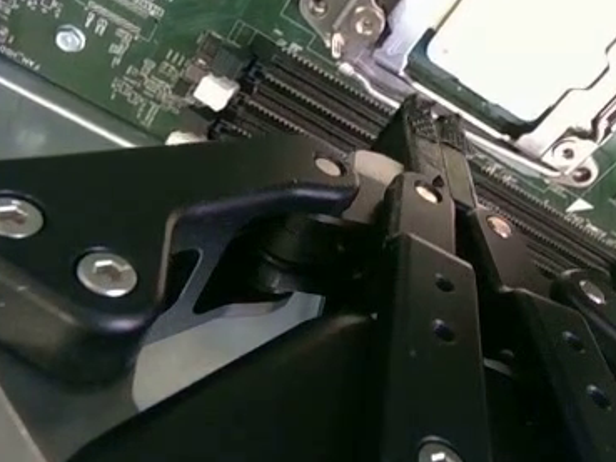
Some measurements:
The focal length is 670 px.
The spot at pixel (353, 374) — depth? Report lengths in millimeters. Number only. 80
The spot at pixel (242, 2) — depth? Report lengths in millimeters. Number only. 173
The spot at pixel (453, 302) — depth? Report lengths in millimeters. Number only. 89
The spot at pixel (459, 357) — depth? Report lengths in millimeters. Number only. 79
The spot at pixel (379, 92) — depth? Report lengths in millimeters. Number only. 182
The spot at pixel (316, 382) — depth? Report lengths in millimeters. Number only. 77
